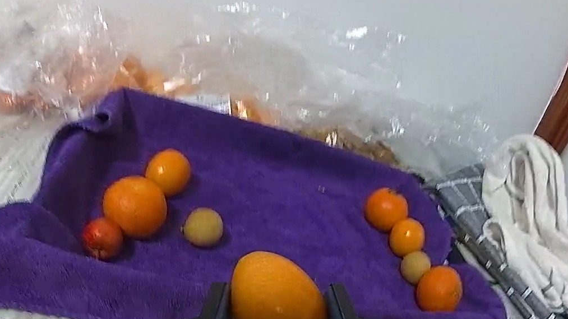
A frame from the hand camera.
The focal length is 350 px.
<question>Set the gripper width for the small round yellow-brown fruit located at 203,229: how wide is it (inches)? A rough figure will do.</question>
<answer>around 1 in</answer>
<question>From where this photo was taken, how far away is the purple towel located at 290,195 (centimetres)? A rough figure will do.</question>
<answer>around 31 cm</answer>
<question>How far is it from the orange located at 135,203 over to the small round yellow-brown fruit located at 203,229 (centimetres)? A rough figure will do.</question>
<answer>around 5 cm</answer>
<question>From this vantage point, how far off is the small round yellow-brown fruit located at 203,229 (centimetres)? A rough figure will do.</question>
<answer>around 21 cm</answer>
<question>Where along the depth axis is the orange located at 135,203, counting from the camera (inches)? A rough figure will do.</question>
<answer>around 7 in</answer>
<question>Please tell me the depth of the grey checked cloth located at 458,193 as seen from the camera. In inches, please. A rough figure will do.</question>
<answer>around 15 in</answer>
